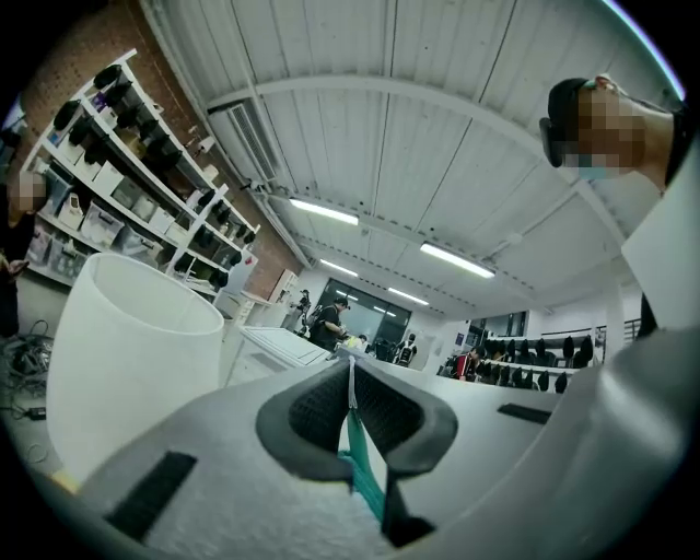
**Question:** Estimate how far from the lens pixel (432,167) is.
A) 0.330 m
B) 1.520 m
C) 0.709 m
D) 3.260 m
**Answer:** B

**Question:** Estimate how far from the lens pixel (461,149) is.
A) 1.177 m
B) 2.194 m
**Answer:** A

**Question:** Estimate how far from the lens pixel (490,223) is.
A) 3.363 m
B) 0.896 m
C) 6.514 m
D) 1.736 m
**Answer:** D

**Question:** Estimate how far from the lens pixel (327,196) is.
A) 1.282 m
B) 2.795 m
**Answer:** B

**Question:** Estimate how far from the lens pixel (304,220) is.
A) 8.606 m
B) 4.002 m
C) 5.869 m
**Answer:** B

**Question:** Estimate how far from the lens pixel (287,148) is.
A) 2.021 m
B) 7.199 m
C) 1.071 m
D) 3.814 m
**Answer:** A

